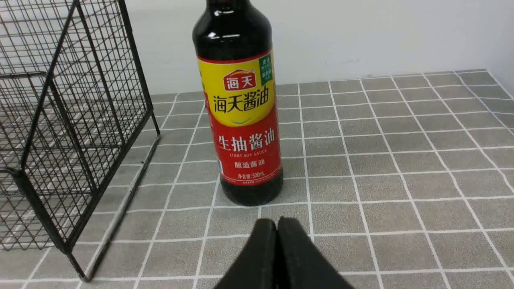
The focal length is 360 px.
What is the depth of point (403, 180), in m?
0.395
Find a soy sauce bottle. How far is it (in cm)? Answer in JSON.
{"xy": [233, 27], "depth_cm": 25.7}
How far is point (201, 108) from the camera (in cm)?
57.3
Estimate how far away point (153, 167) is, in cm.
46.1
